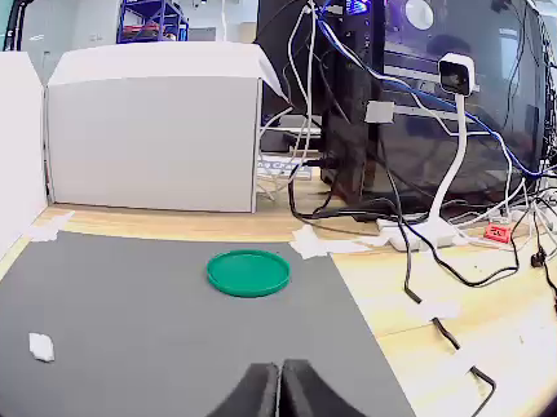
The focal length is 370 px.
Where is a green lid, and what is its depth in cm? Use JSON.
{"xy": [248, 271], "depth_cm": 37.2}
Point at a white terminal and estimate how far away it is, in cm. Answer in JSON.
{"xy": [42, 346], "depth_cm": 18.3}
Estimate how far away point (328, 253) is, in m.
0.425
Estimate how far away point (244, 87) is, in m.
0.472
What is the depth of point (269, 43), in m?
0.663
